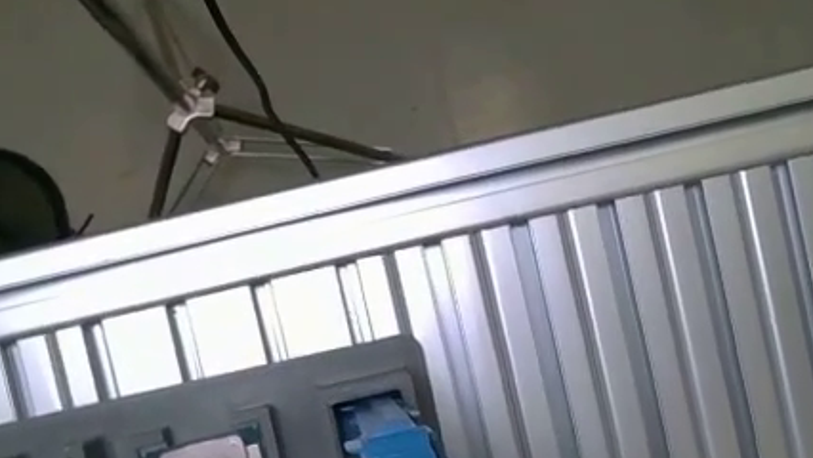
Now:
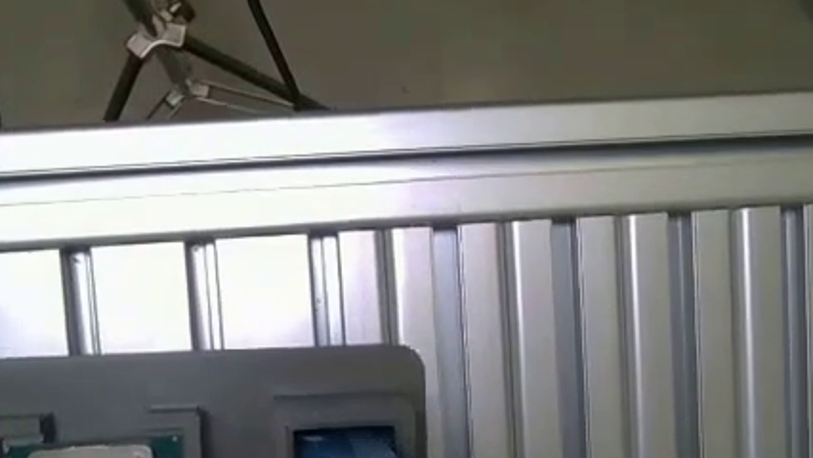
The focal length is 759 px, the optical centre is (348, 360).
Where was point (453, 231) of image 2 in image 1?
[438, 245]
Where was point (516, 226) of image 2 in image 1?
[484, 234]
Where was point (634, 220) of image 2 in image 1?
[572, 214]
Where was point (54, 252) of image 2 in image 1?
[161, 308]
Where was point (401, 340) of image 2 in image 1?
[413, 332]
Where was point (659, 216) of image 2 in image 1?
[589, 208]
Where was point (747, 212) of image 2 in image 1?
[661, 193]
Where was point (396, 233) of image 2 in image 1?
[397, 254]
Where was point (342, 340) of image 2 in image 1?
[370, 339]
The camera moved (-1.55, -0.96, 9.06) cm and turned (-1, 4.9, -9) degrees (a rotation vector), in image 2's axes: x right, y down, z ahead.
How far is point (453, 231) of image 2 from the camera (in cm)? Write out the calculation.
In image 1: (438, 245)
Lens distortion: small
Without the rotation = (438, 245) rotated by (1, -4.9, 9) degrees = (391, 243)
Shift in x = 391 - 453 = -62 px
Pixels from centre = 391 - 348 = 43 px
Depth = (focal length · move right - pixels from centre · move ahead) / shift = (759 · (-1.55) - 43 · 9.06) / (-62) = (-1176.45 - 389.58) / (-62) = -1566.03 / (-62) = 25.3 cm
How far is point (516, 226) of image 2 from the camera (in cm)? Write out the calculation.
In image 1: (484, 234)
Lens distortion: small
Without the rotation = (484, 234) rotated by (1, -4.9, 9) degrees = (437, 240)
Shift in x = 437 - 516 = -79 px
Pixels from centre = 437 - 348 = 89 px
Depth = (focal length · move right - pixels from centre · move ahead) / shift = (759 · (-1.55) - 89 · 9.06) / (-79) = (-1176.45 - 806.34) / (-79) = -1982.79 / (-79) = 25.1 cm
